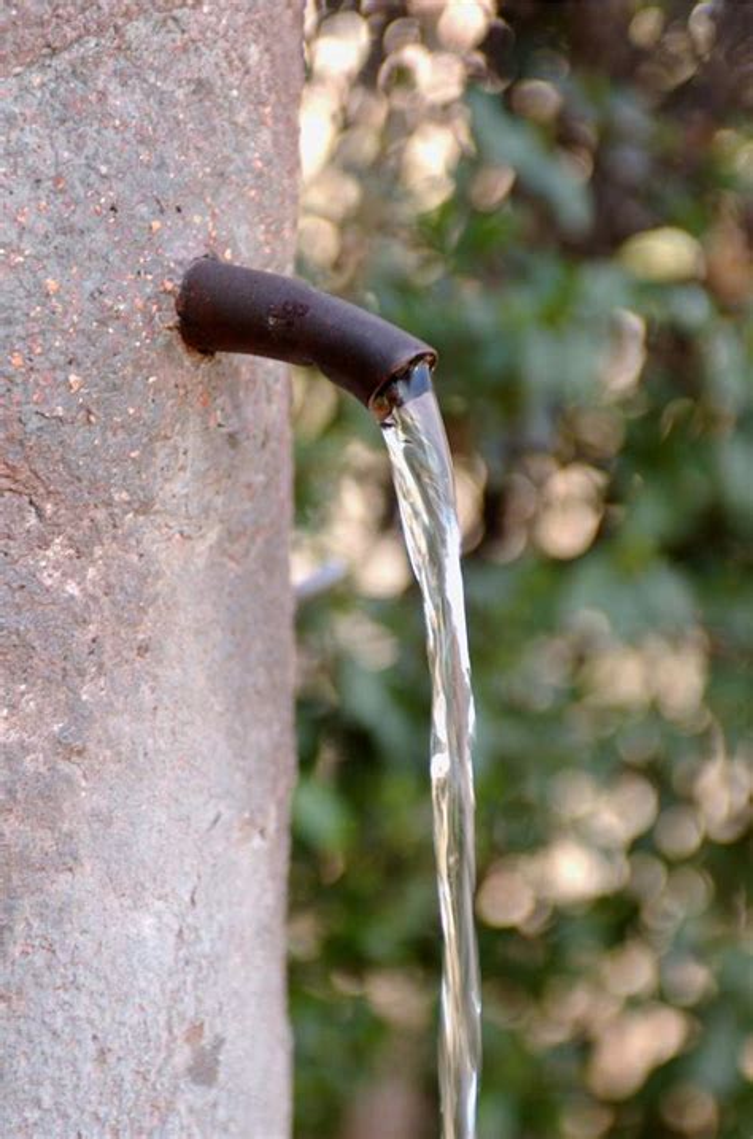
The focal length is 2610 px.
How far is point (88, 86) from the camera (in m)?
0.909
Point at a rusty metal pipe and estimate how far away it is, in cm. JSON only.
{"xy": [294, 328], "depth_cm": 94.3}
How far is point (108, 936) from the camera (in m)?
0.965
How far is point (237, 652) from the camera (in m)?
1.023
